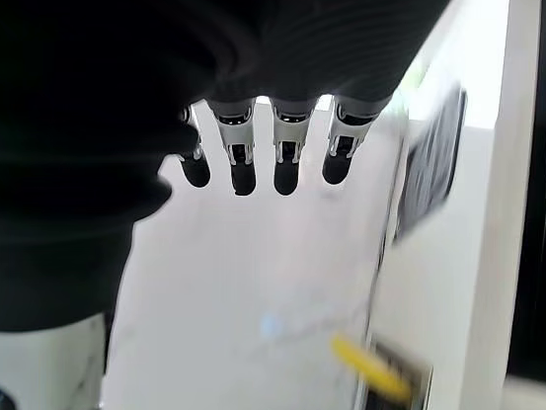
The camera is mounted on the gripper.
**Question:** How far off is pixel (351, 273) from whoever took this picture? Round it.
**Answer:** Close to 88 cm.

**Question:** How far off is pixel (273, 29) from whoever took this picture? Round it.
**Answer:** Close to 7 cm.

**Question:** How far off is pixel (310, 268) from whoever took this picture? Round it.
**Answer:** Close to 90 cm.

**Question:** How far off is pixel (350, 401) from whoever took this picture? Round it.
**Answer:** Close to 79 cm.

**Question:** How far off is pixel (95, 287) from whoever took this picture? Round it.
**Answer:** Close to 6 cm.

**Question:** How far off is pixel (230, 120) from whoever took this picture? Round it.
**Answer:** Close to 12 cm.

